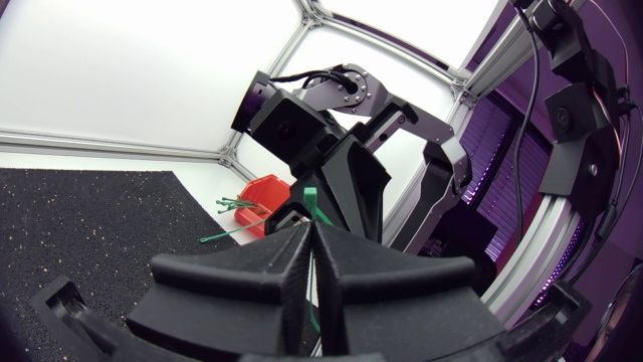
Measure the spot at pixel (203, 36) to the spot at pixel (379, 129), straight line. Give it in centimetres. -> 65.2cm
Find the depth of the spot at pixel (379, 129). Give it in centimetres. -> 17.1cm
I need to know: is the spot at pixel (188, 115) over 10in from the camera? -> yes
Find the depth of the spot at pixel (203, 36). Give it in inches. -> 22.0in
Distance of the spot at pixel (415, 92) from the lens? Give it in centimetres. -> 76.0cm
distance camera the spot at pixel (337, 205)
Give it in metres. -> 0.148m
